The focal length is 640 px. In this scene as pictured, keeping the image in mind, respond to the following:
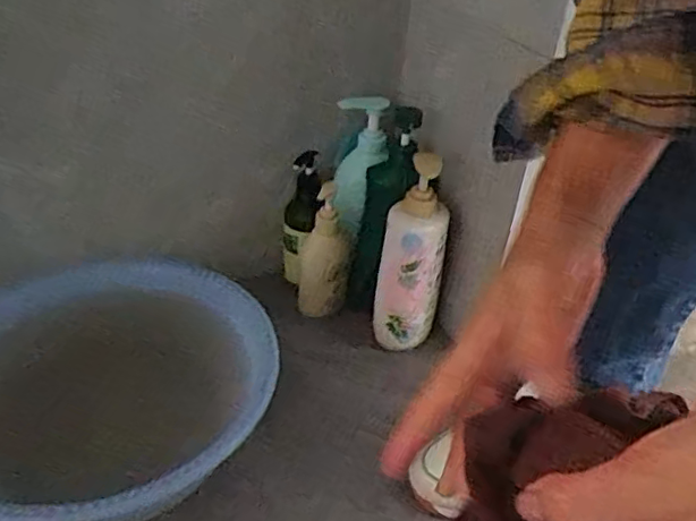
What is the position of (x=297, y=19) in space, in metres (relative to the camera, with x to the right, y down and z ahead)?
(-0.059, -0.280, 0.738)

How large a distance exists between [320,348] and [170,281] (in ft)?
0.645

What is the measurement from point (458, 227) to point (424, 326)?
0.145 m

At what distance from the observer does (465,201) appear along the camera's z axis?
730 millimetres

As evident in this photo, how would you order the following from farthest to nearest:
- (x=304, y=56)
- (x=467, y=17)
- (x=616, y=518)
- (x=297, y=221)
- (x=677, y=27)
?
(x=297, y=221) → (x=304, y=56) → (x=467, y=17) → (x=677, y=27) → (x=616, y=518)

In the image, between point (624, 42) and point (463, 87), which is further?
point (463, 87)

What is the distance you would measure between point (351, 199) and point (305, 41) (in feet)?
0.651

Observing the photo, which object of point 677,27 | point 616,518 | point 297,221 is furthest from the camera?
point 297,221

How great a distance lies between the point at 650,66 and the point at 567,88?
1.55 inches

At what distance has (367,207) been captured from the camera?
0.804m

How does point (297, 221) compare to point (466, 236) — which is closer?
point (466, 236)

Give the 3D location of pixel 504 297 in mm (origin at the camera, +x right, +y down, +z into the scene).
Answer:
(76, 18, 306)

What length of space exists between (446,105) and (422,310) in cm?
24.7

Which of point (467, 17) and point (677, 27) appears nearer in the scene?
point (677, 27)

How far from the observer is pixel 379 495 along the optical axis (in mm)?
635

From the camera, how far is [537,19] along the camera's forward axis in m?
0.666

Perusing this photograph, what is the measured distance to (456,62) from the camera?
71.6 centimetres

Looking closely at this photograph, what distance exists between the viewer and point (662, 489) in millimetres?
240

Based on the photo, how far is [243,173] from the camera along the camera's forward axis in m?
0.780

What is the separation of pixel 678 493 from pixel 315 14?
66.1 cm

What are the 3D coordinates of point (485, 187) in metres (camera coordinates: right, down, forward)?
(0.155, -0.083, 0.714)

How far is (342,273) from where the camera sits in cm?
82.5

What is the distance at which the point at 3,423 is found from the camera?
63.8 cm
